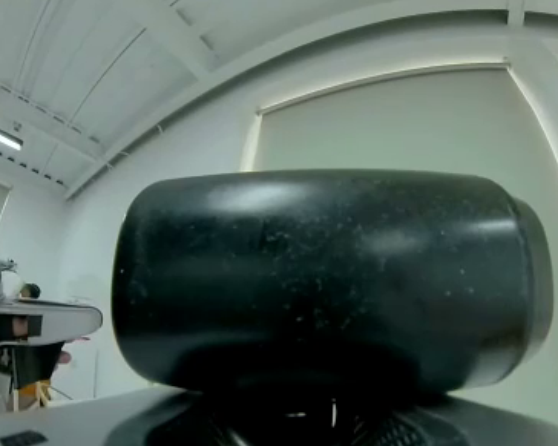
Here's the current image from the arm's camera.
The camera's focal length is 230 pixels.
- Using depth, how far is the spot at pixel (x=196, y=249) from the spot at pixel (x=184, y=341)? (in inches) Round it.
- Best guess: 1 inch.
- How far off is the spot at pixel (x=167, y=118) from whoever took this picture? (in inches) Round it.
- Roughly 75 inches.
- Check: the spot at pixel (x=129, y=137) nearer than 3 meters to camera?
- Yes.
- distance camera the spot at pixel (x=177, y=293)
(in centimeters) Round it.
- 6 centimeters or so.
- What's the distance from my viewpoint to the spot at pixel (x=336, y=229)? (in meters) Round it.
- About 0.06 meters from the camera.
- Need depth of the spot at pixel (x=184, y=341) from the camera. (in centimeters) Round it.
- 6 centimeters, roughly.
